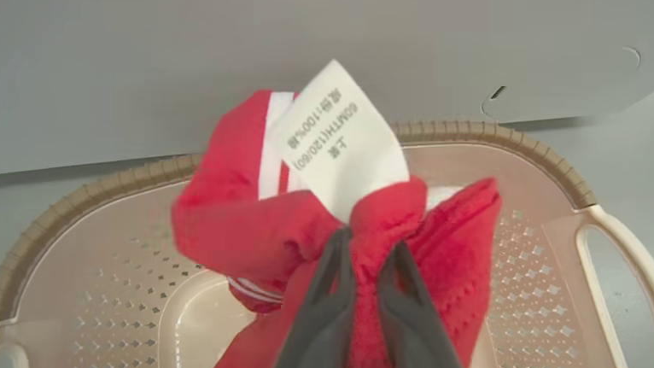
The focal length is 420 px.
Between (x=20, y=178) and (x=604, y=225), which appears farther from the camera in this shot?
(x=20, y=178)

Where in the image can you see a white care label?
(337,137)

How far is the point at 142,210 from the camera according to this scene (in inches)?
8.23

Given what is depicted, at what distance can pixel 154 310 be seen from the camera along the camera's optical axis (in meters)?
0.251

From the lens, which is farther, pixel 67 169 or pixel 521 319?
pixel 67 169

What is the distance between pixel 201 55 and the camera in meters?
0.220

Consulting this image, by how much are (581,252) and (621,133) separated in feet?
0.854

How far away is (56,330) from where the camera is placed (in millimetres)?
210

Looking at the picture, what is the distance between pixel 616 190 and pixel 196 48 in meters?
0.354

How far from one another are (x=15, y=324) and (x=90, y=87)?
0.397 feet

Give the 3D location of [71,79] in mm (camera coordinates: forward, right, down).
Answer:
(224, -130, -53)

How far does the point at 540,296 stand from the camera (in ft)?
0.671

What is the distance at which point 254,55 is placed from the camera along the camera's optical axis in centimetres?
22.6

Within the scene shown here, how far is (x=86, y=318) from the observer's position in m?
0.224

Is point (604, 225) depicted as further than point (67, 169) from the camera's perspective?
No

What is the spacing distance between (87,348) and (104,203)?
0.083m

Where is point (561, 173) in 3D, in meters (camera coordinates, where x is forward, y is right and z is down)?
(0.180, 0.106, -0.005)

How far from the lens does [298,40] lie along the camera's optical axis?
220 millimetres
